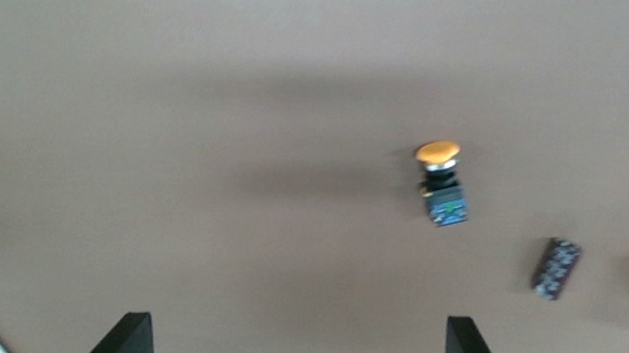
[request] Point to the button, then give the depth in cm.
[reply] (441,180), 49.3 centimetres
